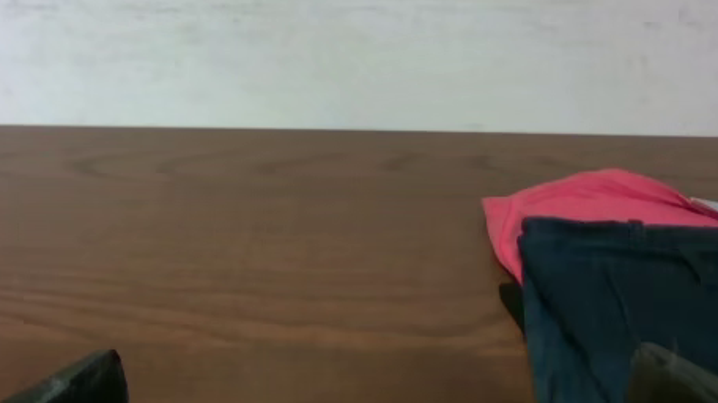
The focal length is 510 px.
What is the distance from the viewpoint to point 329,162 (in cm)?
53.7

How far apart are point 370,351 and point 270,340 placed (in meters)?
0.065

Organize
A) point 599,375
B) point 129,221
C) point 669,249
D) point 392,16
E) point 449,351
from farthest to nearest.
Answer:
point 392,16
point 129,221
point 669,249
point 449,351
point 599,375

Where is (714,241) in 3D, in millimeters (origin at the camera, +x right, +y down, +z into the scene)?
(260, 29, 364)

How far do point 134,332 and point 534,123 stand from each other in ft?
1.528

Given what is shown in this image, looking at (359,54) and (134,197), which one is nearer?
(134,197)

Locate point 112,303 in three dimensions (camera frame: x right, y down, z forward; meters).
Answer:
(-0.171, 0.071, 0.358)

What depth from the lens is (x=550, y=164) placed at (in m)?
0.531

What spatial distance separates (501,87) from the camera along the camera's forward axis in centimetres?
56.6

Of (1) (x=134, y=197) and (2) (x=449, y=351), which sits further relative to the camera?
(1) (x=134, y=197)

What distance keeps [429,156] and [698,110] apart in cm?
32.2

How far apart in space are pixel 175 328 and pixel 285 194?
7.06 inches

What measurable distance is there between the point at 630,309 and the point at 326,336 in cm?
19.3

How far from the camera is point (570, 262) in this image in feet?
1.173

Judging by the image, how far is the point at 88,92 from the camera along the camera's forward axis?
23.46 inches

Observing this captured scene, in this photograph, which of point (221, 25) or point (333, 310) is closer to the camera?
point (333, 310)

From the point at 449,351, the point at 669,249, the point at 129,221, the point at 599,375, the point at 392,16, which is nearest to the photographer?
the point at 599,375

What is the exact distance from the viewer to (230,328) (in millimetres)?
337

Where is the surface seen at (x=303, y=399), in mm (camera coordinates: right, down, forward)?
(-31, 112, 288)

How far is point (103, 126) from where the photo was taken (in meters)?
0.622

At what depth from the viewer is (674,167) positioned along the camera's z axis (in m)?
0.526

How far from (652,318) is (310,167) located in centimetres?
33.8

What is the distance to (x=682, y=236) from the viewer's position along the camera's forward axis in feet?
1.233
